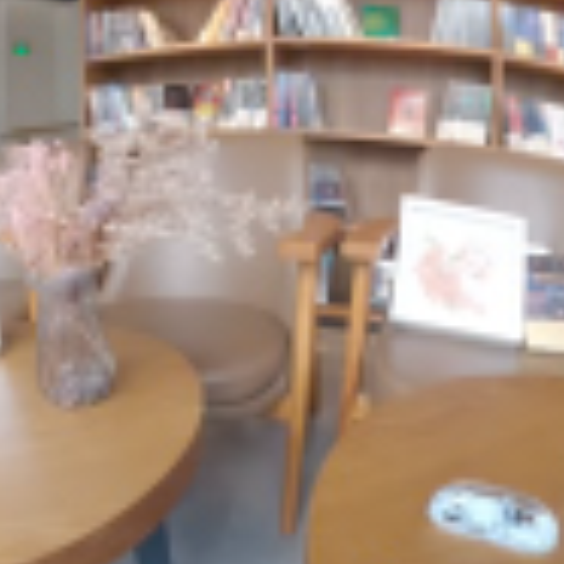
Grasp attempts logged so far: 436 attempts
### Of the spot at x=463, y=269 and the spot at x=494, y=512, is the latter farther from the camera?
no

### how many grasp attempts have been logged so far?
436 grasp attempts have been logged so far.

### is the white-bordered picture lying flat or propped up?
It's propped up, leaning back slightly.

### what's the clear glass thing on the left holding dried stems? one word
Vase

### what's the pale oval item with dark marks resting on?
It's on a brown wooden tabletop.

